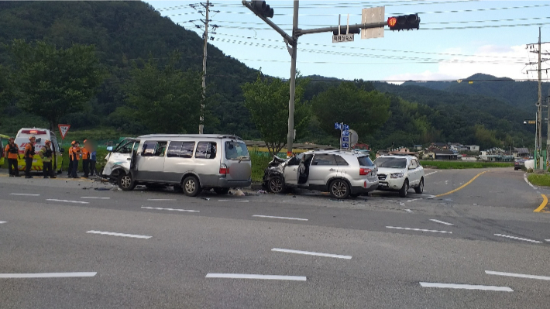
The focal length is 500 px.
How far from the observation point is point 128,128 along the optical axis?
62750 mm

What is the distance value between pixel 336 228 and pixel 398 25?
25.2ft

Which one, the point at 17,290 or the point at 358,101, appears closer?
the point at 17,290

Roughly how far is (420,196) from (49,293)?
16540mm

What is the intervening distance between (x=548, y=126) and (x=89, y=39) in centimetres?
6525

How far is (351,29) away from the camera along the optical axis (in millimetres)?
17156

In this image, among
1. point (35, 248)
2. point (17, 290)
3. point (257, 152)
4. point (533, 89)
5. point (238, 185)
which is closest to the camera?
point (17, 290)

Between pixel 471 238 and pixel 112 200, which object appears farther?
pixel 112 200

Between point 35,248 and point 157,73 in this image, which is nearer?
point 35,248

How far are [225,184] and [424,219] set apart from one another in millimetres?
6173

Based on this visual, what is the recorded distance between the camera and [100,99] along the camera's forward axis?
252ft

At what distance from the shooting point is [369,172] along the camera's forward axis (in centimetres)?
1684

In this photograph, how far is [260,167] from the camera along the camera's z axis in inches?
946

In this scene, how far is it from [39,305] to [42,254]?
237cm

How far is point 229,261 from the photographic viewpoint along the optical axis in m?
7.01

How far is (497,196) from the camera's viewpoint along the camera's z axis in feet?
68.2

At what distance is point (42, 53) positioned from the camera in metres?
31.0

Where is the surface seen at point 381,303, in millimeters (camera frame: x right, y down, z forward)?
(1121, 1565, 5289)

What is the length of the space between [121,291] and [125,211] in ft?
21.4

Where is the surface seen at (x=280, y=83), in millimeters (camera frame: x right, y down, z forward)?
(568, -6972, 49156)

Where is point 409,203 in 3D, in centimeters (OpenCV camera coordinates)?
(442, 161, 1653)

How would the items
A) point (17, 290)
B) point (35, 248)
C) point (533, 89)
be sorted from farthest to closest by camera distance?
1. point (533, 89)
2. point (35, 248)
3. point (17, 290)

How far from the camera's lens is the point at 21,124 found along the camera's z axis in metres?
64.7
